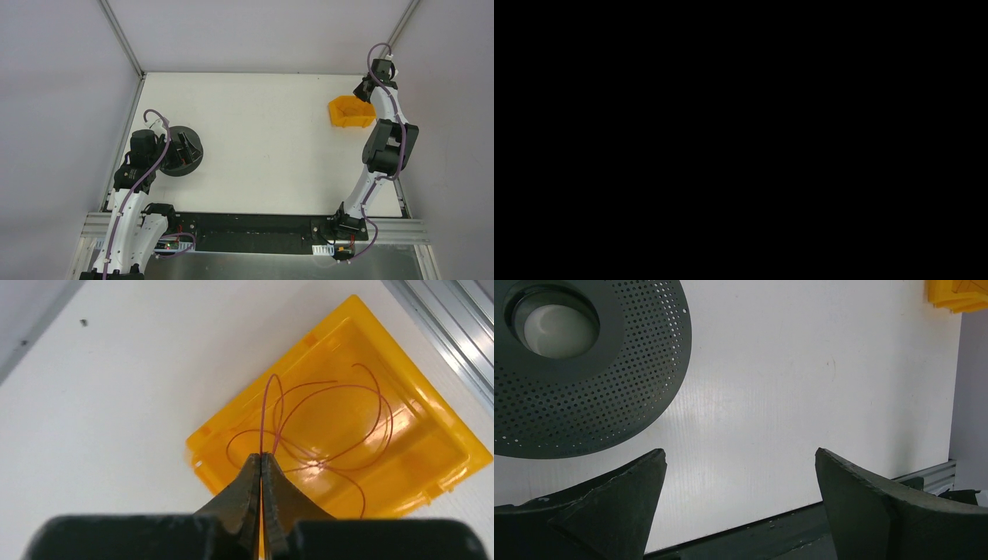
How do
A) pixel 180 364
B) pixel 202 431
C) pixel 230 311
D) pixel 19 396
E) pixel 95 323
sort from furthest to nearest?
pixel 19 396
pixel 95 323
pixel 180 364
pixel 230 311
pixel 202 431

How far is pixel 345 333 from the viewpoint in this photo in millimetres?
204

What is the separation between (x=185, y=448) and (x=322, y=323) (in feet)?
0.585

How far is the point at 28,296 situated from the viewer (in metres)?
0.296

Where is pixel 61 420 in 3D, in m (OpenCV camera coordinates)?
(-0.199, 0.001, 0.339)

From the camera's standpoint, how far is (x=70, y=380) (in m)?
0.328

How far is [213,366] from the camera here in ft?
0.913

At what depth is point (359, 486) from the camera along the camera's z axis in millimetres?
250

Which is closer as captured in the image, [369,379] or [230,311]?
[369,379]

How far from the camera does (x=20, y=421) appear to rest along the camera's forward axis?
0.356 meters

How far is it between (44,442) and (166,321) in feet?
0.652

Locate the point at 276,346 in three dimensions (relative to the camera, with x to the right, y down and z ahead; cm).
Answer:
(2.5, -6.2, 25.9)

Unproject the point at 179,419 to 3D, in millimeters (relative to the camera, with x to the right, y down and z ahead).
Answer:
(-64, -1, 295)

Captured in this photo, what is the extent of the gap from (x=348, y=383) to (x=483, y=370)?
0.096 metres

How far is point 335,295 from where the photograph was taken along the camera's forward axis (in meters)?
0.240

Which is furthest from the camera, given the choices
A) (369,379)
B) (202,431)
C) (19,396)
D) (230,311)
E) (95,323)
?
(19,396)

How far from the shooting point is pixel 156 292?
0.941ft

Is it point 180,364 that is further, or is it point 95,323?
point 95,323

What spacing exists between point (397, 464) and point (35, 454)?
37.7 centimetres

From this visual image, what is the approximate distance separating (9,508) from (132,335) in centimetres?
26.7

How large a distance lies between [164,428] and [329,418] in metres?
0.156

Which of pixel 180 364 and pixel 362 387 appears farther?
pixel 180 364

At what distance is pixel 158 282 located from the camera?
11.21 inches
